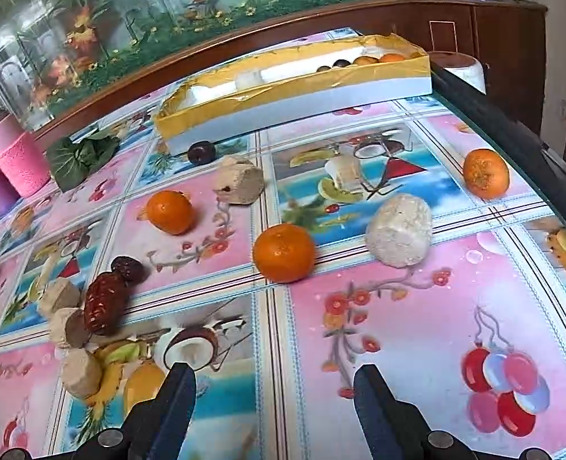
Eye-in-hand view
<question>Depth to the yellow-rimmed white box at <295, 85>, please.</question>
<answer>around 31.4 centimeters</answer>
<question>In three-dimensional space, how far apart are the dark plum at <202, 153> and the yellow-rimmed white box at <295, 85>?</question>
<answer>around 11.0 centimeters</answer>
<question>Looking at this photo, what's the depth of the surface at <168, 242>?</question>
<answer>around 25.3 centimeters</answer>
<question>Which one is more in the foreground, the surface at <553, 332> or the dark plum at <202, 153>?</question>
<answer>the surface at <553, 332></answer>
